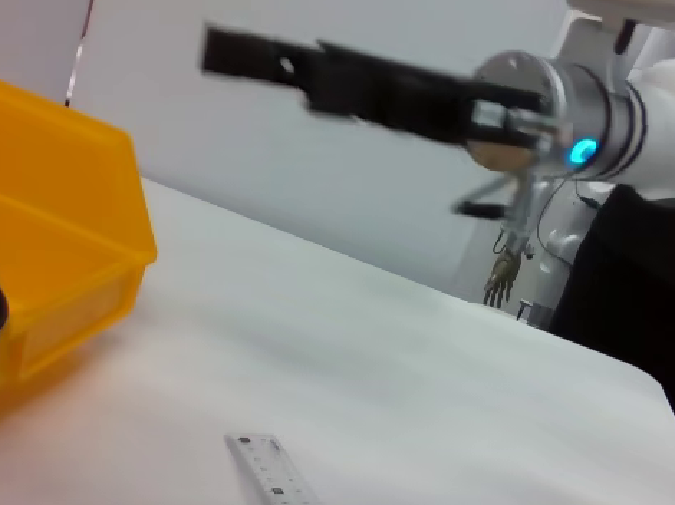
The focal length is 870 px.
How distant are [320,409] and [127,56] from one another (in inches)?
16.74

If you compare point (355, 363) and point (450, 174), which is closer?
point (355, 363)

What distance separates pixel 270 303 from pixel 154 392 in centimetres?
17.7

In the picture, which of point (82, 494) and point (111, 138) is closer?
point (82, 494)

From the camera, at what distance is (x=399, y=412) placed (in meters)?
0.54

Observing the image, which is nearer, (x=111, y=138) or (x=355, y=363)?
(x=111, y=138)

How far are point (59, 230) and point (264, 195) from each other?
1.135 ft

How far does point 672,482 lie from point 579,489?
93 mm

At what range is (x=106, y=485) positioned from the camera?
384 mm

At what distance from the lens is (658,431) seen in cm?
65.5

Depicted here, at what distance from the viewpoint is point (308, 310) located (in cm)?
64.2

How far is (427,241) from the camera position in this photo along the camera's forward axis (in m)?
0.81

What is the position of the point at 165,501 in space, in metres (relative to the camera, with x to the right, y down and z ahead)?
(-0.076, 0.111, 0.388)

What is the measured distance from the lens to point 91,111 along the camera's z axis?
0.81 meters

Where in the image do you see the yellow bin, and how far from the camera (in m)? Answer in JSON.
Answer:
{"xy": [28, 234], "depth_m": 0.485}

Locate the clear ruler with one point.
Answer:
(293, 499)

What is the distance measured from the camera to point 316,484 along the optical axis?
0.44m

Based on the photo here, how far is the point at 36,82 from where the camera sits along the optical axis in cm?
75.0

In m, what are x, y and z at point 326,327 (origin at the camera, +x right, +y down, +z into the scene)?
(-0.008, 0.054, 0.626)
